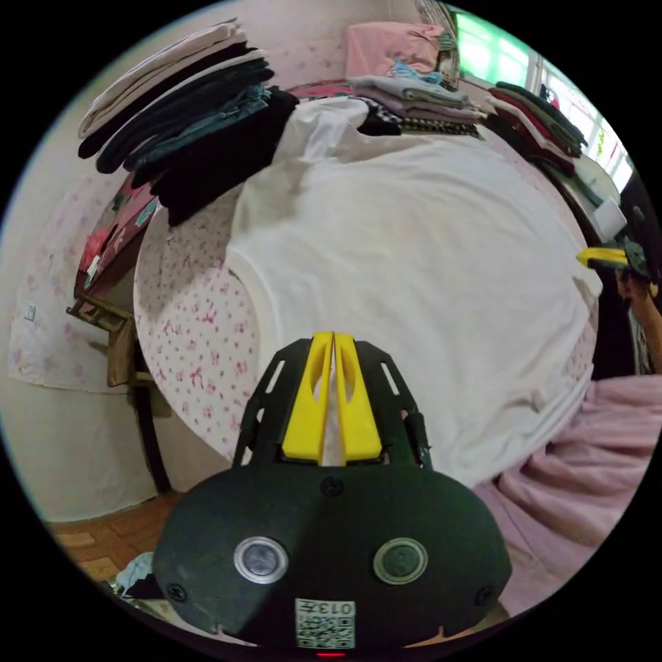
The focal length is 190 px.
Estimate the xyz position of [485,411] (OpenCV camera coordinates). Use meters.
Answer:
(0.182, 0.089, 0.177)

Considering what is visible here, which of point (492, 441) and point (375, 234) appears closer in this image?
point (492, 441)

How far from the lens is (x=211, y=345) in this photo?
0.797 ft

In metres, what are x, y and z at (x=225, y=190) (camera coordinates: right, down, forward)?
(-0.236, -0.320, 0.315)

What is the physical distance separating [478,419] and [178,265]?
538 mm

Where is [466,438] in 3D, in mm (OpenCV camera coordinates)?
(157, 119, 177)

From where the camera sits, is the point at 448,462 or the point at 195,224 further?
the point at 195,224

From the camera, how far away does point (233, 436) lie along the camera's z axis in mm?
213

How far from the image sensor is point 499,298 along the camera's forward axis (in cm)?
20.2

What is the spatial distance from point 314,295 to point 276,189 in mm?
252

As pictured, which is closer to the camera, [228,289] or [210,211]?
[228,289]

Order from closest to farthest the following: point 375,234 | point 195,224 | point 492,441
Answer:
point 492,441, point 375,234, point 195,224

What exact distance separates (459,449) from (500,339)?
0.144 m

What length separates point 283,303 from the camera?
241mm

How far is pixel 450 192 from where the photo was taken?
0.824ft

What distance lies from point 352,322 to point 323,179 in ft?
0.928

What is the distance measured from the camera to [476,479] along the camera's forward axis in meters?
0.161

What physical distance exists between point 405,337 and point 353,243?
14.5 cm

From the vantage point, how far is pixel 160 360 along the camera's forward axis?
0.253m

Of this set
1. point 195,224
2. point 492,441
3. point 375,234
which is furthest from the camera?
point 195,224

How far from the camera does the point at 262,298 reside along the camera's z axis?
24.7 cm

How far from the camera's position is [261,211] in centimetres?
28.8

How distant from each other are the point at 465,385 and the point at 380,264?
18.1cm
